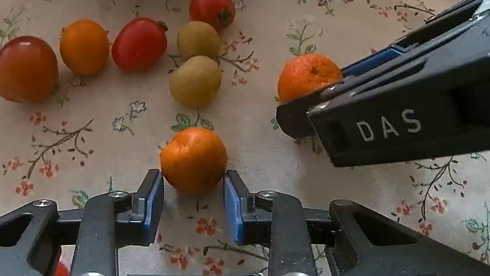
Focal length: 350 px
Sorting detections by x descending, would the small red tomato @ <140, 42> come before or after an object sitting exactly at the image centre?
after
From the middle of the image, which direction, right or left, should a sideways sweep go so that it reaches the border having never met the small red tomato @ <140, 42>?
right
